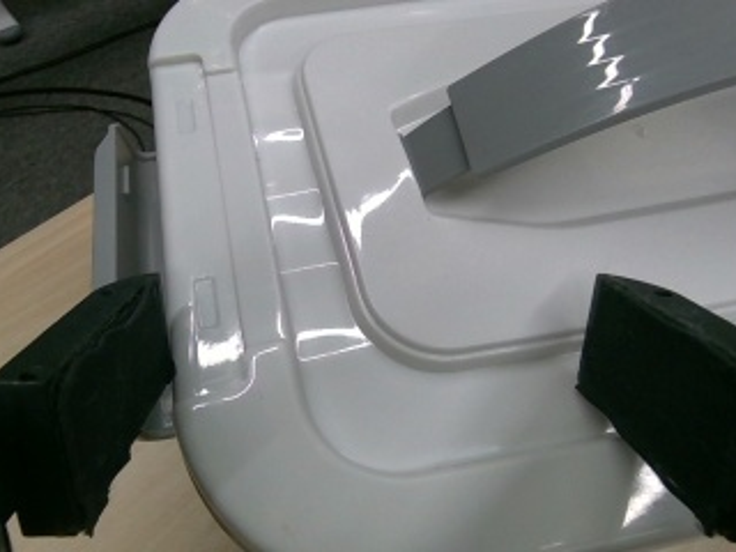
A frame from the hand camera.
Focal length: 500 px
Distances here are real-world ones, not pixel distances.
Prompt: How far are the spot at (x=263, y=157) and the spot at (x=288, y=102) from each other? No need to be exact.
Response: 1 inch

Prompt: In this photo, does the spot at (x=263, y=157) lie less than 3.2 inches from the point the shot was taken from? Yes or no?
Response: No

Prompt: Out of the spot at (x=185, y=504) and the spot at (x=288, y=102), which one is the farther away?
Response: The spot at (x=185, y=504)

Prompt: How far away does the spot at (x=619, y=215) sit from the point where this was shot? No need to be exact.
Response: 5 inches

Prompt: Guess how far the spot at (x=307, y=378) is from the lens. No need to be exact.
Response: 4 inches

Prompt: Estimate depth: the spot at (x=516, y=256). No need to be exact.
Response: 5 inches

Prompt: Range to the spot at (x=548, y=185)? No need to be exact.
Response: 5 inches

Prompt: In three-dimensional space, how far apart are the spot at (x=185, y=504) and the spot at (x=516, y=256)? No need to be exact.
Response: 6 inches

